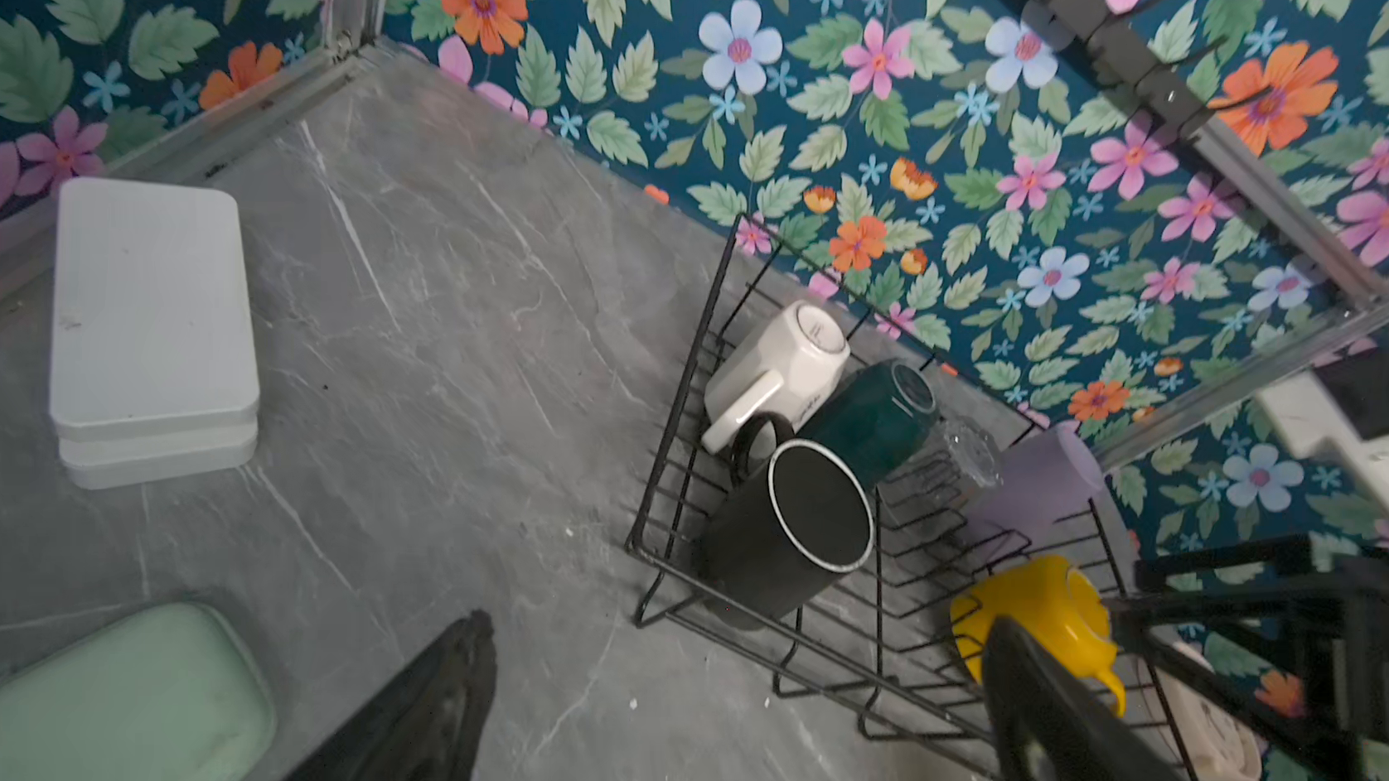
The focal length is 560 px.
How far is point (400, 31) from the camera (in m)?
0.595
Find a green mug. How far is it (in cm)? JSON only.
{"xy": [873, 421], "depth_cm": 43.7}
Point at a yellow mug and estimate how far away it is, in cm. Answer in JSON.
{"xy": [1045, 594], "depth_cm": 41.8}
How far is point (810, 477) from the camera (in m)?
0.346
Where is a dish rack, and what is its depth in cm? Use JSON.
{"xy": [890, 605], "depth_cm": 48.6}
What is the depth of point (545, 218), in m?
0.539
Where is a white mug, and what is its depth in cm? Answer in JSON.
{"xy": [780, 373], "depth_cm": 41.2}
